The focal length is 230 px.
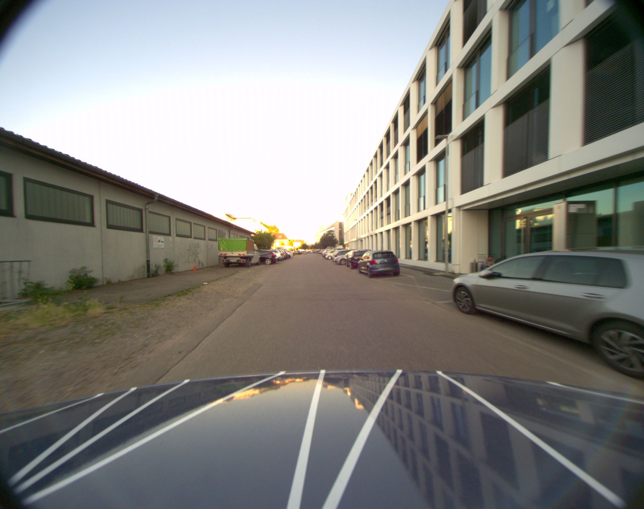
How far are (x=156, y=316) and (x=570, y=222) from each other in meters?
10.9

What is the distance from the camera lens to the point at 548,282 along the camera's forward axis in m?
3.28

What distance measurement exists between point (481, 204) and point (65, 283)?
1502cm

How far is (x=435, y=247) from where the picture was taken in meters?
14.0

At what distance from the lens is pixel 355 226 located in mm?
48800

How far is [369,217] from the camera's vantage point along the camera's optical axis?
35326 mm

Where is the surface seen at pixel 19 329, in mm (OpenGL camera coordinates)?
(-5050, -1197, -3753)

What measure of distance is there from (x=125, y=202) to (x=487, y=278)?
12148 mm

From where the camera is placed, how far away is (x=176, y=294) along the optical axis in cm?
714

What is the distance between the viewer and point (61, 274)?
647 centimetres

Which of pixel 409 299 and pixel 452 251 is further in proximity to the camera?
pixel 452 251

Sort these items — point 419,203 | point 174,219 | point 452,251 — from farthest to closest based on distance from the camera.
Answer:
point 419,203 → point 174,219 → point 452,251

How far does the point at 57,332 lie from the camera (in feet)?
12.3

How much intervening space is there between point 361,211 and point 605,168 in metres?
35.7

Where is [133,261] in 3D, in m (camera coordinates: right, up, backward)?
(-7.78, -0.19, -9.27)

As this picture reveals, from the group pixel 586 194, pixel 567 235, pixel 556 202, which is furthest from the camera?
pixel 556 202

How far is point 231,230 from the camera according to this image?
22137mm

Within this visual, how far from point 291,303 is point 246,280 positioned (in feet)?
18.0

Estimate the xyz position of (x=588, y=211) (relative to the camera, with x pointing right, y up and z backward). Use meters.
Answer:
(7.26, 1.24, -6.18)

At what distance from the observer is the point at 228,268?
1725 cm

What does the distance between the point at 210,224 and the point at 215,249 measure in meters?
2.04

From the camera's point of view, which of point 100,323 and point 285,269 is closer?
point 100,323

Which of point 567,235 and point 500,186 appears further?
point 500,186
